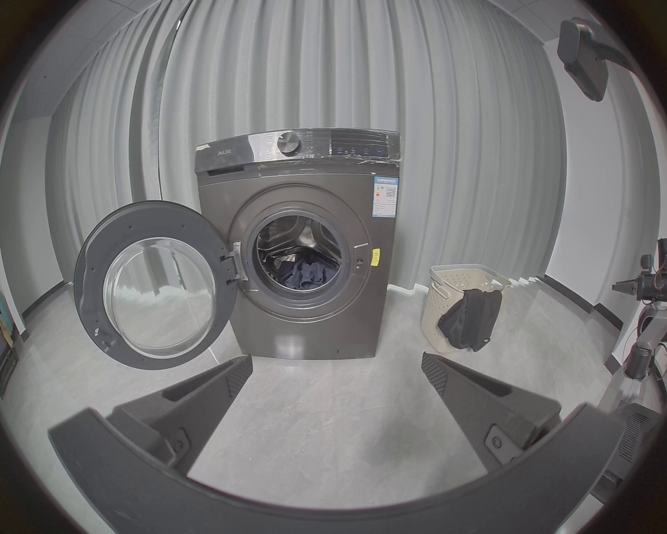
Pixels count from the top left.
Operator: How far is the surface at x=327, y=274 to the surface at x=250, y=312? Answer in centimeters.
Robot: 35.6
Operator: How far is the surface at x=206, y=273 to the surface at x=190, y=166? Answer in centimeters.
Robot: 91.5
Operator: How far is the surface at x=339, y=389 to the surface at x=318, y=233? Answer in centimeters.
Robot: 65.1
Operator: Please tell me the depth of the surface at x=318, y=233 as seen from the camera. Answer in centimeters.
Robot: 78.4
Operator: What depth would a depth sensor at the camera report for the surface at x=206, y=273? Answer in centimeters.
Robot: 43.5
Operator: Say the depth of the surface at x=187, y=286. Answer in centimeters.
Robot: 39.6
